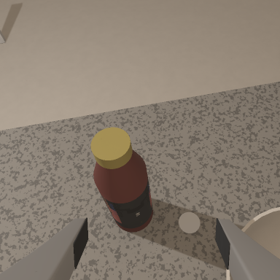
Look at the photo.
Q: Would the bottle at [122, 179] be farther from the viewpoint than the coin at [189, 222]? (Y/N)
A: N
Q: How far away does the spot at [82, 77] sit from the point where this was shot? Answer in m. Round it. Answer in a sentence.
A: The spot at [82, 77] is at a depth of 1.81 metres.
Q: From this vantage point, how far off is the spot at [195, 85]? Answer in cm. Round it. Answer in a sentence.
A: The spot at [195, 85] lies at roughly 168 centimetres from the camera.
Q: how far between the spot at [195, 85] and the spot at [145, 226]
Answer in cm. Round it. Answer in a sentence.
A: A string stretched from the spot at [195, 85] to the spot at [145, 226] would measure 147 centimetres.
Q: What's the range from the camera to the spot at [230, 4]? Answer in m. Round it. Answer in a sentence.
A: From the lens, the spot at [230, 4] is about 2.15 metres away.
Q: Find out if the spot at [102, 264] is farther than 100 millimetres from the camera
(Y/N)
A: Y
